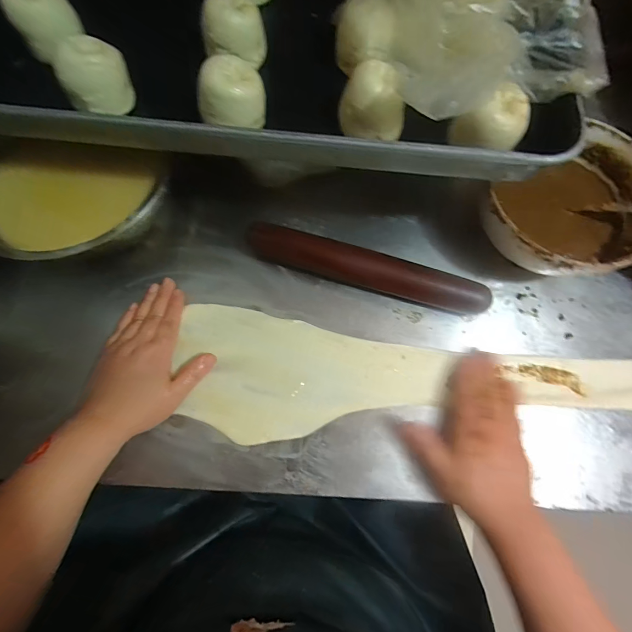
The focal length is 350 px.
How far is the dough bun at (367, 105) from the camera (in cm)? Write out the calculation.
Edges: (371, 59), (371, 139)
Real size ≈ 7.2 cm
Apparent size = 139 - 59 = 80 px
Distance from the camera = focal length * real size / apparent size = 350 * 7.2 / 80 = 31.5 cm
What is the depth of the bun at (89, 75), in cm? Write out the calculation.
Edges: (55, 75), (130, 75)
Real size ≈ 6.8 cm
Apparent size = 130 - 55 = 75 px
Distance from the camera = focal length * real size / apparent size = 350 * 6.8 / 75 = 31.7 cm
